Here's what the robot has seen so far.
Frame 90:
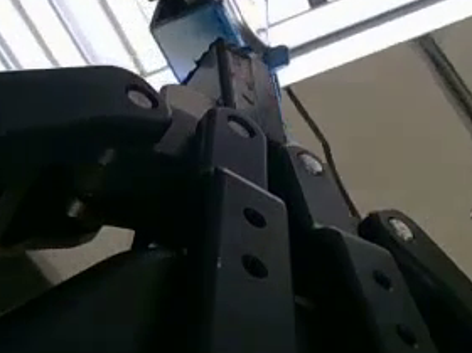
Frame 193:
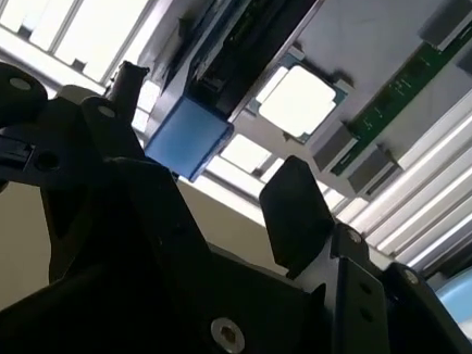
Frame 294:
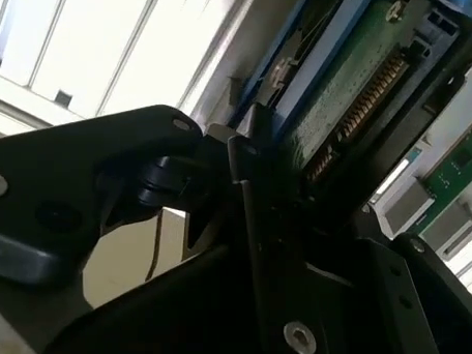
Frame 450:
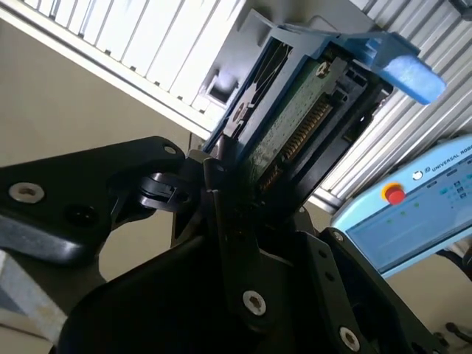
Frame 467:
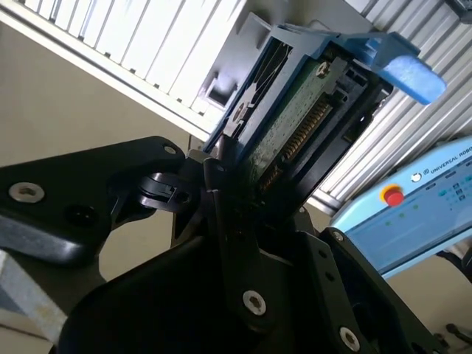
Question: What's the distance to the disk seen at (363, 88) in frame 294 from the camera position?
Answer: Approximately 9.6 centimeters.

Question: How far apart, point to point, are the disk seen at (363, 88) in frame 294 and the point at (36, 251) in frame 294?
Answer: Straight line: 7.6 centimeters.

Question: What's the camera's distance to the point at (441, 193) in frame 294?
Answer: About 25.0 centimeters from the camera.

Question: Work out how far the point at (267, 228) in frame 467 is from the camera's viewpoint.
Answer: 11.0 centimeters, roughly.

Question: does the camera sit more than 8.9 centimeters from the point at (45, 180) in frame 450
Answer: No

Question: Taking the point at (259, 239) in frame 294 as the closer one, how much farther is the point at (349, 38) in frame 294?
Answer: Depth difference is 3.6 centimeters.

